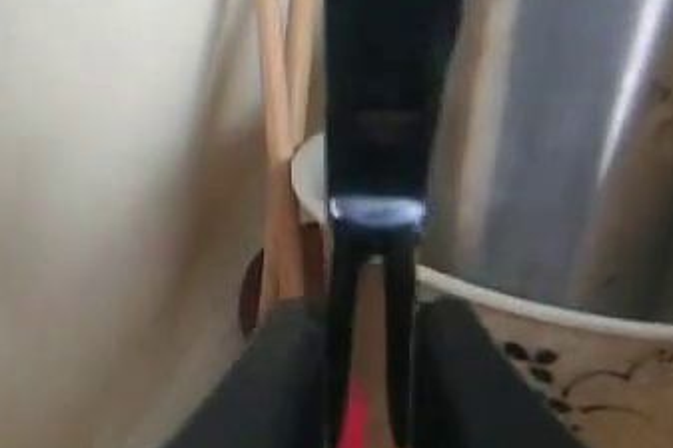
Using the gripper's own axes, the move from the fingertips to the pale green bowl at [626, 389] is 1.7 in right, 1.1 in down and 1.4 in forward.
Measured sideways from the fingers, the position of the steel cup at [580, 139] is 1.8 in right.
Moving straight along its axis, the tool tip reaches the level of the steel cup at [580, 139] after 3.7 in.
